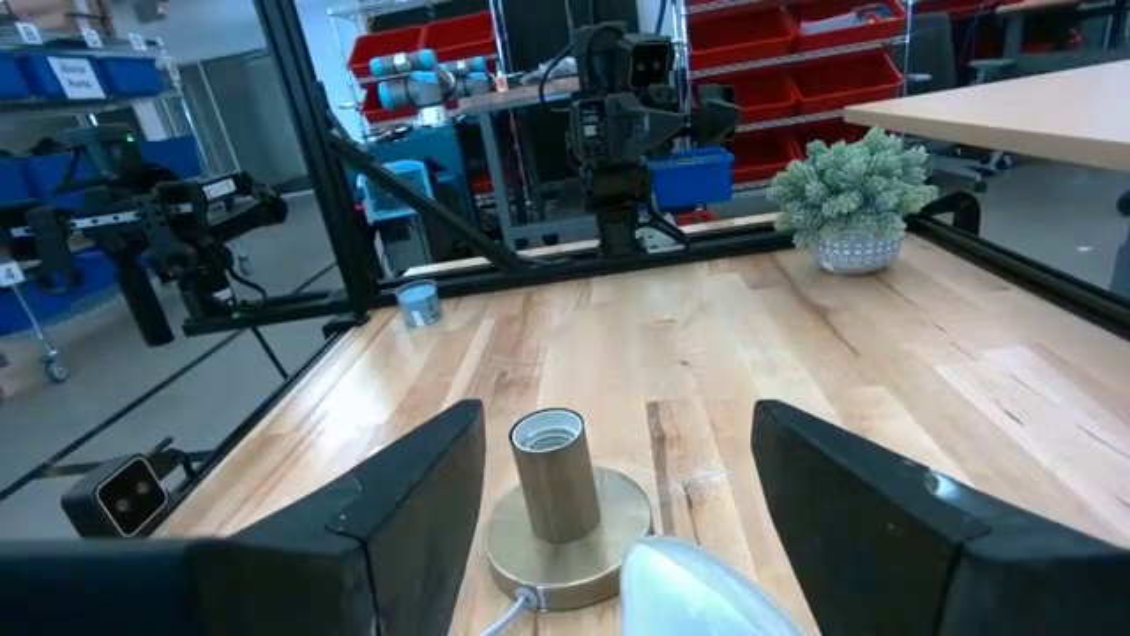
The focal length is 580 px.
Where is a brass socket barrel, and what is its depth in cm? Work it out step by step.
Location: (548, 433)
Opposite edges: (543, 410), (568, 541)
Apparent span = sqrt((568 - 543)**2 + (541 - 410)**2) = 133 px
Physical span ~ 7.2 cm
Depth = focal length * physical span / apparent span = 580 * 7.2 / 133 = 31.4 cm
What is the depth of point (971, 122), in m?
0.726
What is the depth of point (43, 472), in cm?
184.1
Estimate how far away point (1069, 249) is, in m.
2.257
